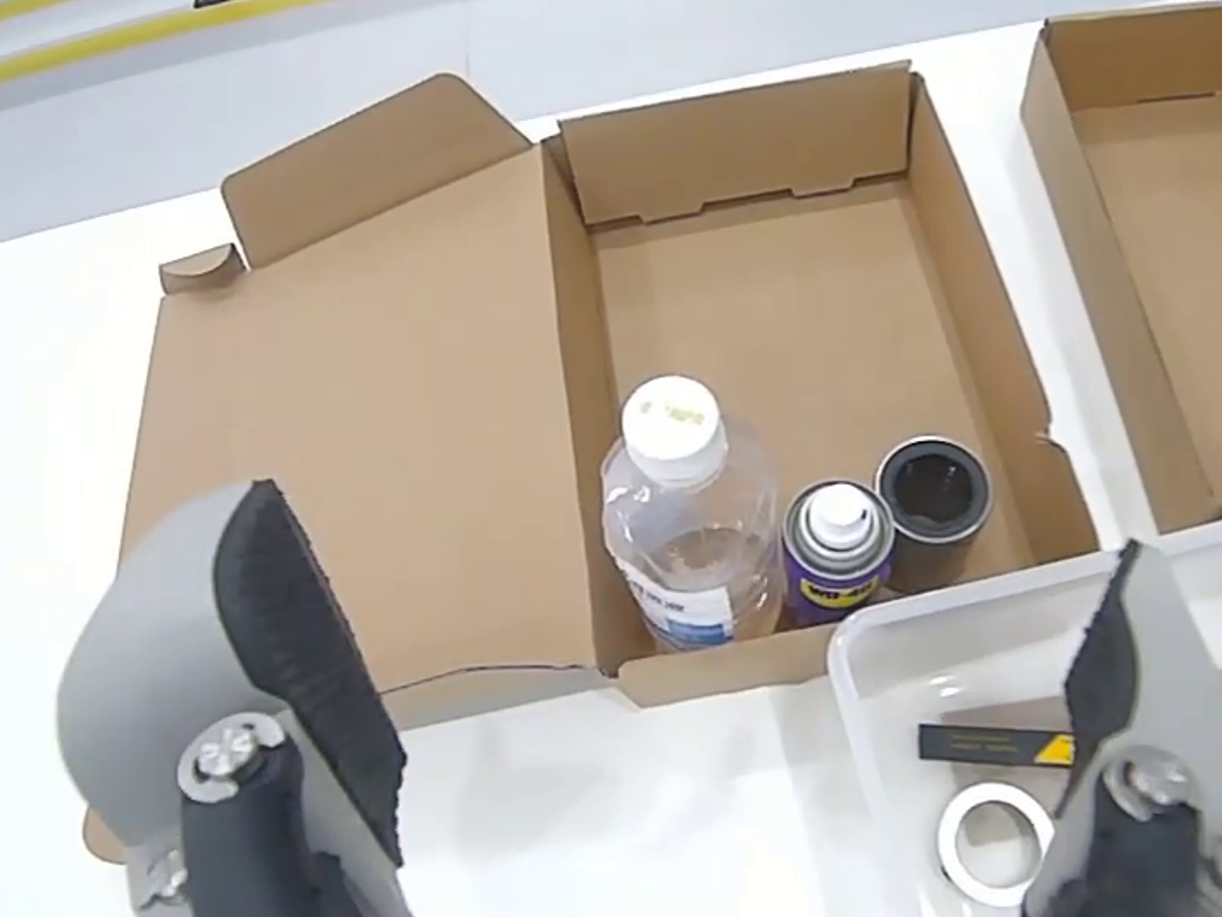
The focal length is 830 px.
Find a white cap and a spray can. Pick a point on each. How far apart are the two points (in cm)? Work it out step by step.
White cap: pixel (676, 431), depth ≈ 24.9 cm
Spray can: pixel (836, 526), depth ≈ 31.1 cm
Offset in the image plane ≈ 6.3 cm
Depth offset = 31.1 − 24.9 = 6.2 cm
Straight-line distance = √(offset in the image plane² + depth offset²) = √(6.3² + 6.2²) = 8.8 cm
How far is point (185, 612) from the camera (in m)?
0.09
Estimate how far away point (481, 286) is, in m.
0.44
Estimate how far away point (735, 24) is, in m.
1.80
